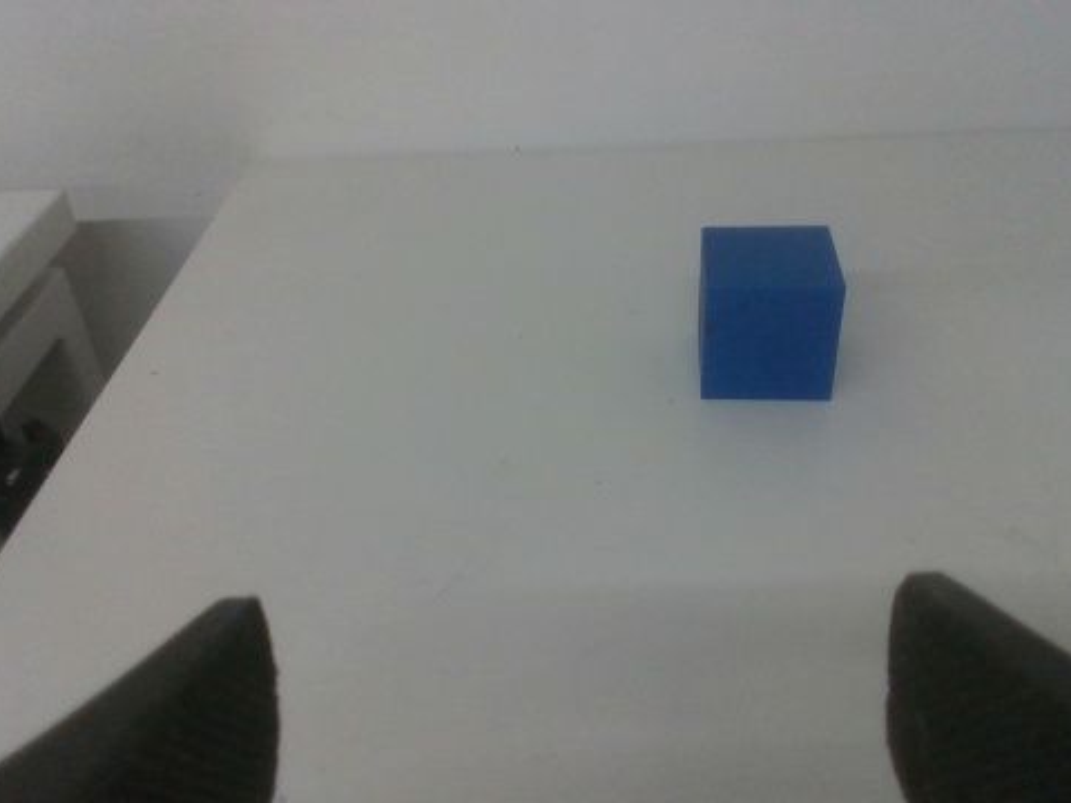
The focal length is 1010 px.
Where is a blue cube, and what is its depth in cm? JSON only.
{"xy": [770, 313], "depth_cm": 35.6}
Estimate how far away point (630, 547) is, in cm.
31.7
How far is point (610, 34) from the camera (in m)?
0.56
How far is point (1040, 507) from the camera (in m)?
0.33
